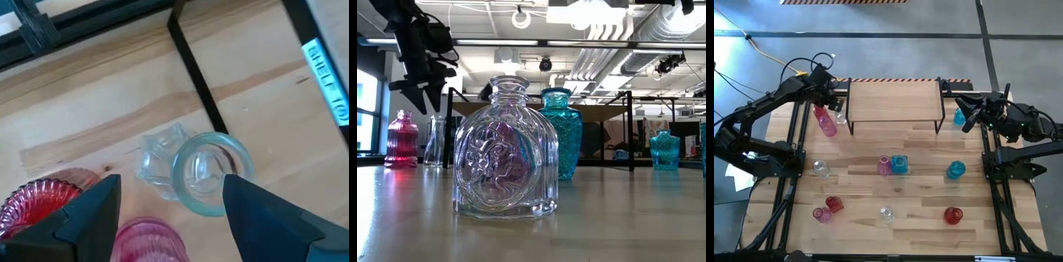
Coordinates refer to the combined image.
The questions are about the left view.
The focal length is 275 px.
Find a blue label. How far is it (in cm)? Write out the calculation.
Pixel: (326, 81)
Opposite edges: (309, 42), (348, 125)
Apparent span = √((348 - 309)² + (125 - 42)²) = 92 px
Real span ≈ 3.6 cm
Distance from the camera = focal length × real span / apparent span = 275 × 3.6 / 92 = 10.8 cm
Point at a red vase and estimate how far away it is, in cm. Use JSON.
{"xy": [35, 206], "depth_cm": 14.0}
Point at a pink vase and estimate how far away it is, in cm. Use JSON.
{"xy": [149, 255], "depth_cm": 16.1}
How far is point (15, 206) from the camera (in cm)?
14.3
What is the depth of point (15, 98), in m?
0.23
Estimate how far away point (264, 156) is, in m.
0.25
